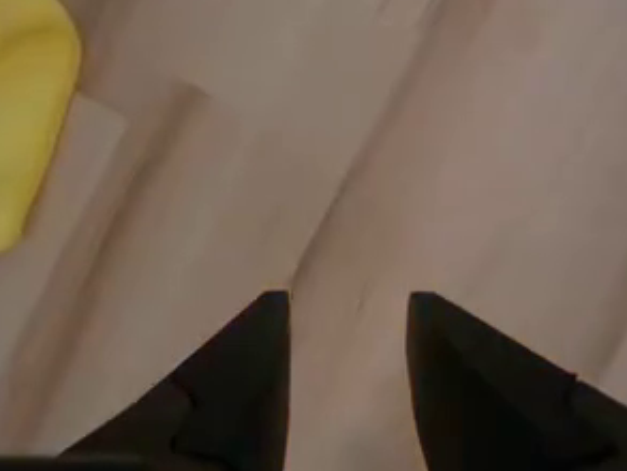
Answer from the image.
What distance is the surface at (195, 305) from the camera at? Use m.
I'd estimate 0.295 metres.

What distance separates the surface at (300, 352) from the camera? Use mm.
Approximately 298 millimetres.

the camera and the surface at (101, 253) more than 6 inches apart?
Yes

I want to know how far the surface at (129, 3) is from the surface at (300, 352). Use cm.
They're about 16.4 centimetres apart.

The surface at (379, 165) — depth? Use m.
Looks like 0.294 metres.

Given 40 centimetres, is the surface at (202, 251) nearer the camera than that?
Yes

